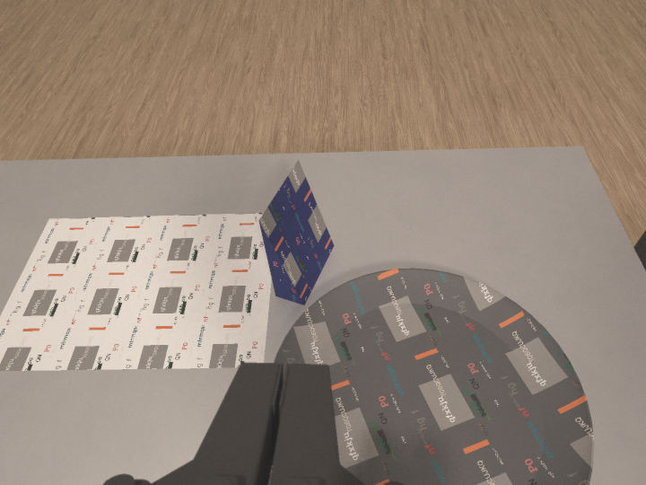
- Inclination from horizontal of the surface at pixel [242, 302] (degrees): 0
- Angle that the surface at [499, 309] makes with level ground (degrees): 26
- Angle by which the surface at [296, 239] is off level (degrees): 74
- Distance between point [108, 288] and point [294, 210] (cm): 24
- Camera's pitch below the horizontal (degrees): 50
